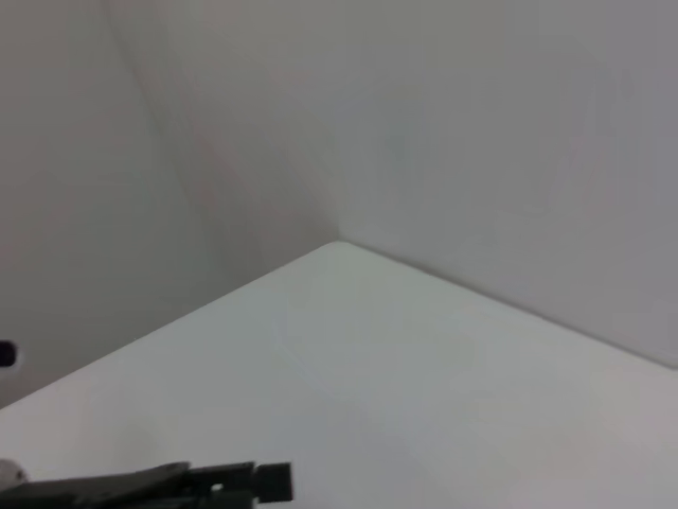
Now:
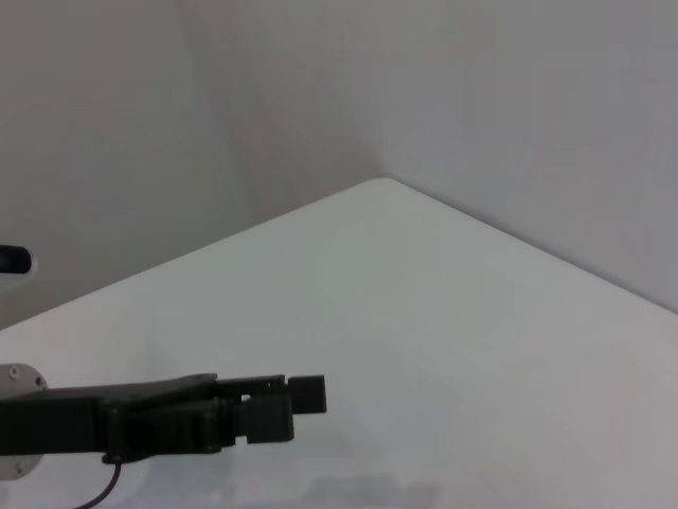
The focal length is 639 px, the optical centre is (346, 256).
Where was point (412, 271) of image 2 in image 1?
[367, 324]
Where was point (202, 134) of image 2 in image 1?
[170, 216]
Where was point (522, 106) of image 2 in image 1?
[446, 165]
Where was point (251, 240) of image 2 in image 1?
[218, 310]
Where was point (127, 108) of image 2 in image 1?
[96, 198]
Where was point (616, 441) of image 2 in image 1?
[550, 459]
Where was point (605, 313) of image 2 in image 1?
[539, 344]
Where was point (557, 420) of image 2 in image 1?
[499, 445]
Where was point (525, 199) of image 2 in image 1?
[463, 248]
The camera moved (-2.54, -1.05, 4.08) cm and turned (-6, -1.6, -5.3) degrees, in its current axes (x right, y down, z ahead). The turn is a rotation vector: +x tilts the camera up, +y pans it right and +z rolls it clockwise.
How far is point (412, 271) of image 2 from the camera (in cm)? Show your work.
In image 1: (367, 324)
Lens distortion: small
Corrected for the turn = (367, 324) rotated by (6, 1.6, 5.3) degrees = (381, 259)
Shift in x = 381 − 412 = -31 px
Pixels from centre = 381 − 346 = 35 px
Depth = (focal length × move right − pixels from centre × move ahead) / shift = (639 × (-2.54) − 35 × 4.08) / (-31) = (-1623.06 − 142.8) / (-31) = -1765.86 / (-31) = 57.0 cm
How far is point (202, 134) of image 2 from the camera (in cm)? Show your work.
In image 1: (170, 216)
Lens distortion: small
Corrected for the turn = (170, 216) rotated by (6, 1.6, 5.3) degrees = (194, 133)
Shift in x = 194 − 202 = -8 px, too small to triangulate
Estimated depth ≈ 125.3 cm
